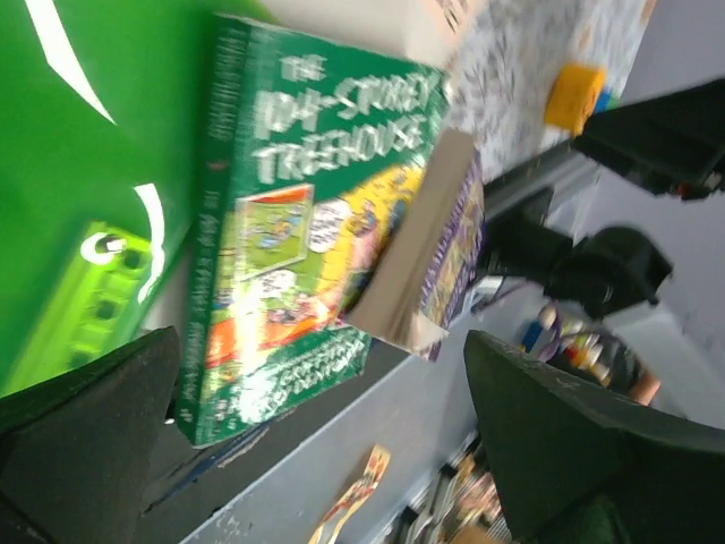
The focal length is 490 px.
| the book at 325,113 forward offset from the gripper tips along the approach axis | 0.103 metres |
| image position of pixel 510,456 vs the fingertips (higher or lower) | lower |
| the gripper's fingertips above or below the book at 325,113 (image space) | below |
